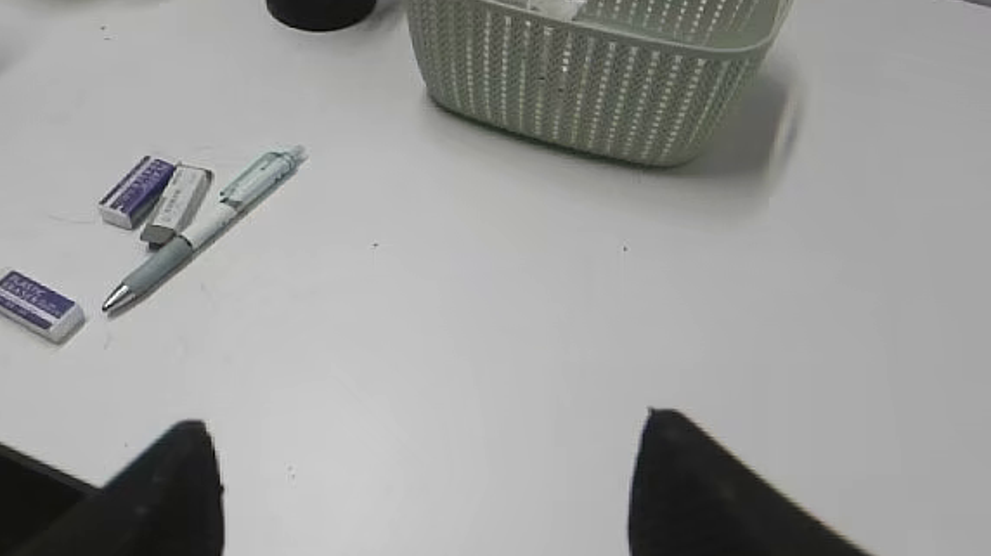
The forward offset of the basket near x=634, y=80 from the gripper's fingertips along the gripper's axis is 33.8cm.
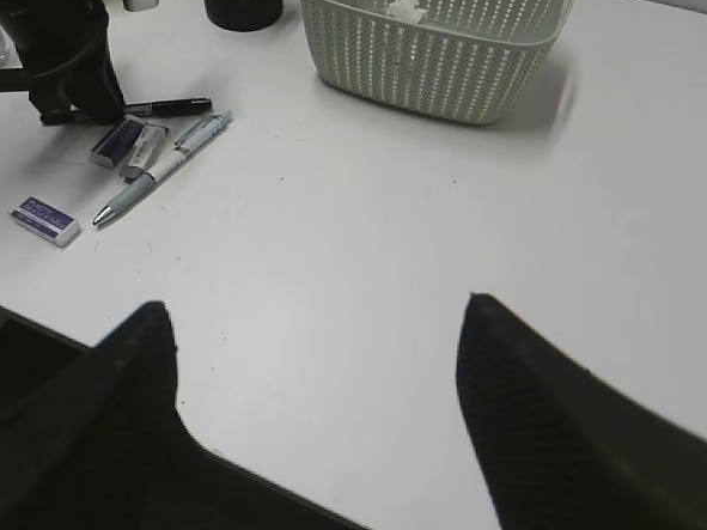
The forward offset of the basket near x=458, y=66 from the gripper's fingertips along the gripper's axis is 33.9cm.
